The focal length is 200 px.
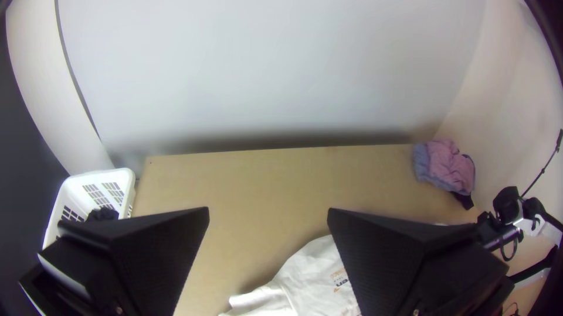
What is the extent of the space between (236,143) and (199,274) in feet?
1.864

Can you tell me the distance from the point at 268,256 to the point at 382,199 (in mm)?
357

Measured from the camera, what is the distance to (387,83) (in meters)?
0.670

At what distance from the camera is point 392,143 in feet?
3.032

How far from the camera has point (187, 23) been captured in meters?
0.468

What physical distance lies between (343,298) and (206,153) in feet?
1.692

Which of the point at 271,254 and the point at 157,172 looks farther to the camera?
the point at 157,172

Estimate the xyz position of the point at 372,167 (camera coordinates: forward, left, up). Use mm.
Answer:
(585, -334, -17)

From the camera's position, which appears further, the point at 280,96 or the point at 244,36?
the point at 280,96

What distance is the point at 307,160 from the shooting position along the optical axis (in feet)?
1.940

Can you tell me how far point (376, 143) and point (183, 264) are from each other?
3.371 ft

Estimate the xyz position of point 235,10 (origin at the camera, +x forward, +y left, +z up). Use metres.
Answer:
(0.462, 0.093, 0.439)

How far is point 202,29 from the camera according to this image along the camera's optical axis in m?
0.491

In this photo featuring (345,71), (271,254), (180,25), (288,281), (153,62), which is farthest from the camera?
(345,71)

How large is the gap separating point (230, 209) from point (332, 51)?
582mm

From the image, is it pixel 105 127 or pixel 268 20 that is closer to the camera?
pixel 268 20

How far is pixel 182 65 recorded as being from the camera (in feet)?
1.857

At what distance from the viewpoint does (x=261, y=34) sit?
20.71 inches

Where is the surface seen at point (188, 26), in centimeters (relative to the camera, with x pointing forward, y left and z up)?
(47.6, 23.8, 40.8)

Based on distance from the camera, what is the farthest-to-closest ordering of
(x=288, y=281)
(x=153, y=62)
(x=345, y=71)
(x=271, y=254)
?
(x=345, y=71)
(x=153, y=62)
(x=271, y=254)
(x=288, y=281)

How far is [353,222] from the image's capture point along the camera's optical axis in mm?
81

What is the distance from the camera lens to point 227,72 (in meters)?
0.610

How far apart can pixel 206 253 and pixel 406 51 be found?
93.8 centimetres
